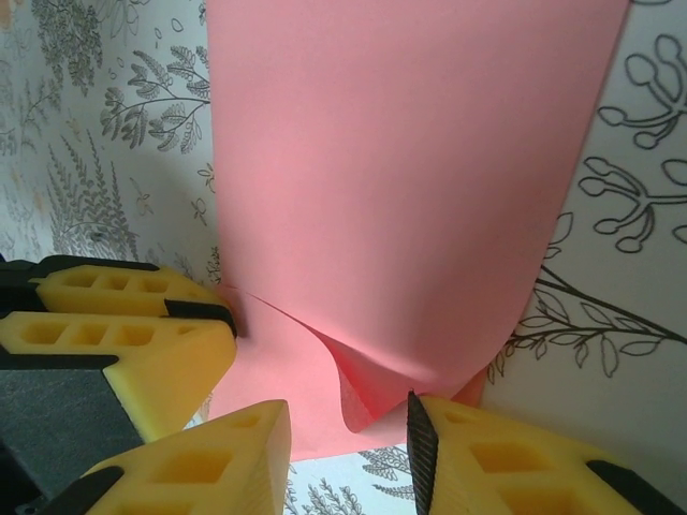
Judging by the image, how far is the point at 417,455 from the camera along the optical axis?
0.086 metres

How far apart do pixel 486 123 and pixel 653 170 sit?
0.088 ft

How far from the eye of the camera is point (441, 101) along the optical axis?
0.080 metres

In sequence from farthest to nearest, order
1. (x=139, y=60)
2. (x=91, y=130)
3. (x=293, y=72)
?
(x=91, y=130)
(x=139, y=60)
(x=293, y=72)

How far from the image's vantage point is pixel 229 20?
4.50 inches

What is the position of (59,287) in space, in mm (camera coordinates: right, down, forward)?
(-93, 10, 135)

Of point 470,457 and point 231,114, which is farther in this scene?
point 231,114

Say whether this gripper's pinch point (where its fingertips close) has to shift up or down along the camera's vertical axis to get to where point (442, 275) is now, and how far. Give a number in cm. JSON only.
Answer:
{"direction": "up", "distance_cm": 3.2}

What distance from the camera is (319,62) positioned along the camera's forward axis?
97 mm

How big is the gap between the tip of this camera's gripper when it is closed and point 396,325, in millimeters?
23

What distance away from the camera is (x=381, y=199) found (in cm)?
9.4

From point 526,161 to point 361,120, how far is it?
37 mm

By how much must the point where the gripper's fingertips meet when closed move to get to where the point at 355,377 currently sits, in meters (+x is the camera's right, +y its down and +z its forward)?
(0.001, -0.003, 0.020)

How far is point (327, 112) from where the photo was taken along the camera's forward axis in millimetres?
99

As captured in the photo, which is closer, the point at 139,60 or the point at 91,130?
the point at 139,60

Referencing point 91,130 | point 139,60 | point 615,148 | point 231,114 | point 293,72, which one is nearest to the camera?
point 615,148

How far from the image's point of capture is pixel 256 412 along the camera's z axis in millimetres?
81

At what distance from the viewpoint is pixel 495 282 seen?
0.081 metres

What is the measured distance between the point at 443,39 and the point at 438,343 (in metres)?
0.061

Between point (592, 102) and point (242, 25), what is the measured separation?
90mm

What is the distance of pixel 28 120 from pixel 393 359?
0.983 feet

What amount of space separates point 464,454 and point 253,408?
0.041 m

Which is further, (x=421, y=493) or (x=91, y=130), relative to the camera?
(x=91, y=130)

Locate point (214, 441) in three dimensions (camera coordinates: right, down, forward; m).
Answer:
(-0.022, 0.031, 0.070)

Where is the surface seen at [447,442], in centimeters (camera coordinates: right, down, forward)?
(1.7, 3.1, 6.9)

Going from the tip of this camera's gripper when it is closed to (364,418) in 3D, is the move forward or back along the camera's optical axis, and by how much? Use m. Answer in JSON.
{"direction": "forward", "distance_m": 0.021}

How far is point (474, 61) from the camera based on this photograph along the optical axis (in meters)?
0.074
